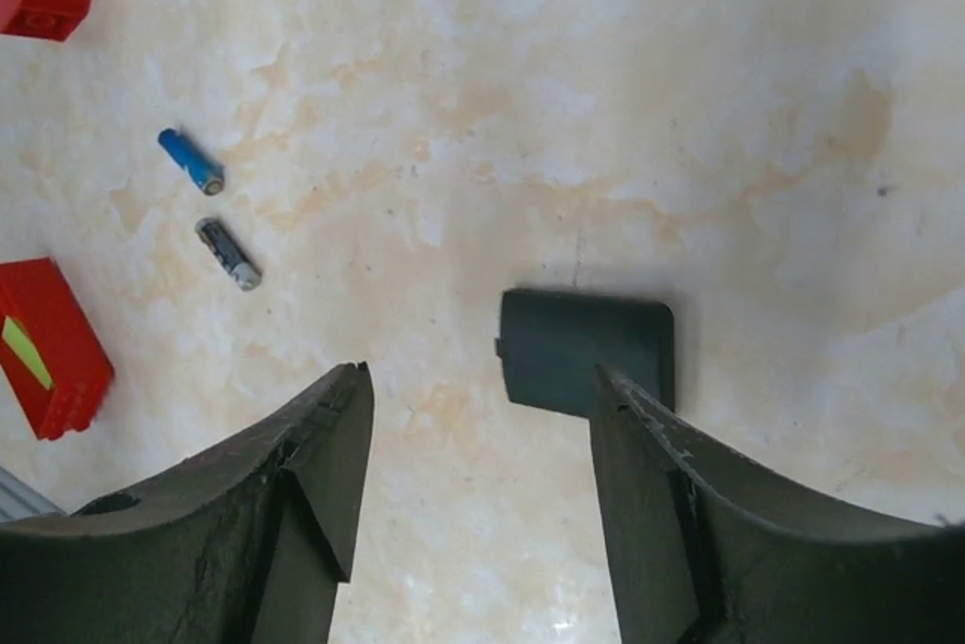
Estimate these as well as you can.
Advance the TCP 13 inches along its approach direction: would it remain short of the blue battery near <194, 162>? True or false?
Answer:
false
To get my fingers lined up with the blue battery near <194, 162>, which way and how far do I move sideways?
Answer:
5.2 inches left
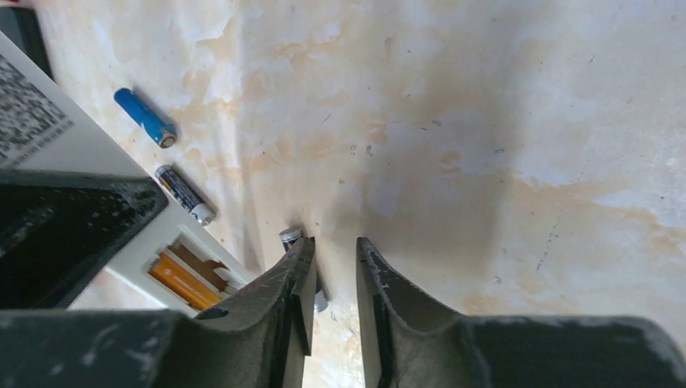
To get my fingers lined up with the QR code, which way and how far do I move sideways?
Answer:
3.5 inches left
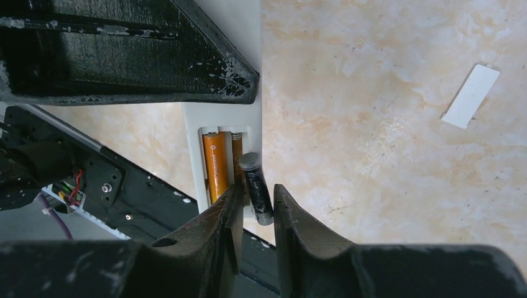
To get my fingers lined up with the orange battery near <213, 139>, which way and how far do I move sideways?
Answer:
0.8 inches left
